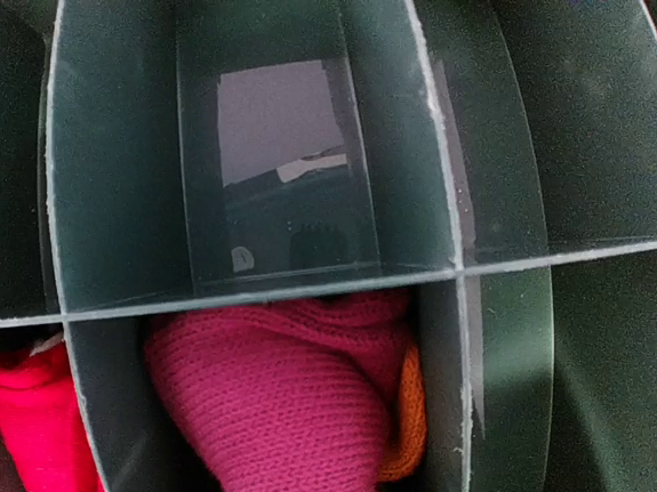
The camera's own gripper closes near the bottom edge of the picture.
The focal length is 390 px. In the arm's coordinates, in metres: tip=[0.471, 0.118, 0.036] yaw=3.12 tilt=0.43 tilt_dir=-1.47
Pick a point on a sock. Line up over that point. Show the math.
Sock: at (280, 390)
Where the gripper would land: (310, 429)
Gap right in the picture ~ -0.002 m
Gap up in the picture ~ 0.032 m
Picture right, in the arm's axes = (cos(yaw), sin(yaw)) = (cos(3.12), sin(3.12)) = (-1.000, 0.022)
Picture up, in the arm's axes = (-sin(yaw), cos(yaw)) = (-0.022, -1.000)
Move = gap right * picture right + gap up * picture up = -0.002 * (-1.000, 0.022) + 0.032 * (-0.022, -1.000) = (0.001, -0.032) m
Target = tip + move = (0.471, 0.118) + (0.001, -0.032) = (0.472, 0.086) m
Length of the move = sqrt(0.001**2 + (-0.032)**2) = 0.032 m
Lined up before moving (within 0.02 m)? 0.032 >= 0.02, so no
